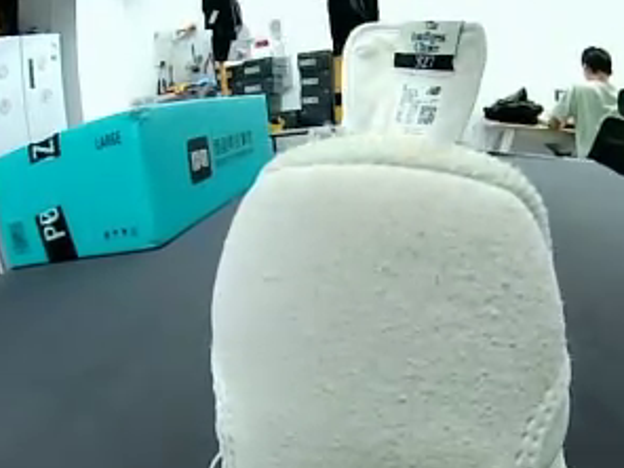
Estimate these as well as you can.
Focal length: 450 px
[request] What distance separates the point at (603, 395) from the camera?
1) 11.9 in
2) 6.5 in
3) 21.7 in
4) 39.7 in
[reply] 2
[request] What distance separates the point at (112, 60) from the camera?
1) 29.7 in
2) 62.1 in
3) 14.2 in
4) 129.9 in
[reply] 4
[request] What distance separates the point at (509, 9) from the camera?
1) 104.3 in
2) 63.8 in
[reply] 1
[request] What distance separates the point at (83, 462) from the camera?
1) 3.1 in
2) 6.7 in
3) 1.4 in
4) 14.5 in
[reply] 2
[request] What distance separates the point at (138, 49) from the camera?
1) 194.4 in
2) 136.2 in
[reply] 2
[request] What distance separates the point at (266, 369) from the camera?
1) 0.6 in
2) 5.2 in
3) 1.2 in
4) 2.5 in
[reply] 4
